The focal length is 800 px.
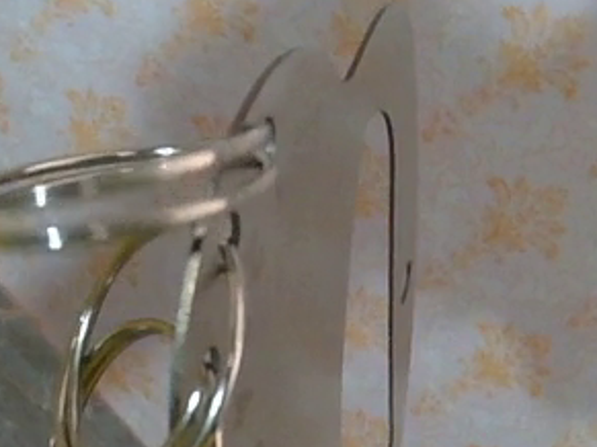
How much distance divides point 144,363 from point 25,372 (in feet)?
0.29

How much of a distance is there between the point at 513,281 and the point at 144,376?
28.5cm

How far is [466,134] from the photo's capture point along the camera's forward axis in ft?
1.55

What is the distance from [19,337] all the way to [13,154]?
0.451 ft

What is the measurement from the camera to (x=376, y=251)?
1.688 feet

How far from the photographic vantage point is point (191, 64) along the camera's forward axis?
511 mm

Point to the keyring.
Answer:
[136,363]

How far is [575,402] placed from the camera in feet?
1.66

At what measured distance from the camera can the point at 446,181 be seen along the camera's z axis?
0.49 metres

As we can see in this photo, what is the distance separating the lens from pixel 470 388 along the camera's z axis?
1.723ft

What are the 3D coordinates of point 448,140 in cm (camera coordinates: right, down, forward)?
(8.7, -4.8, 47.8)

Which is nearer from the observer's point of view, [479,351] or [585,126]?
[585,126]

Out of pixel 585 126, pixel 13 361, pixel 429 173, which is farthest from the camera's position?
pixel 13 361

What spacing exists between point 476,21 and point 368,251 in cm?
15.2

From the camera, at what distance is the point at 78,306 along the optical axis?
60.1cm

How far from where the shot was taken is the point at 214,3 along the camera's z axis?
0.49m

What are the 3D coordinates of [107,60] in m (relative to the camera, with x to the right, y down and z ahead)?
(-0.125, -0.105, 0.527)

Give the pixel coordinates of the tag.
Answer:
(329, 322)
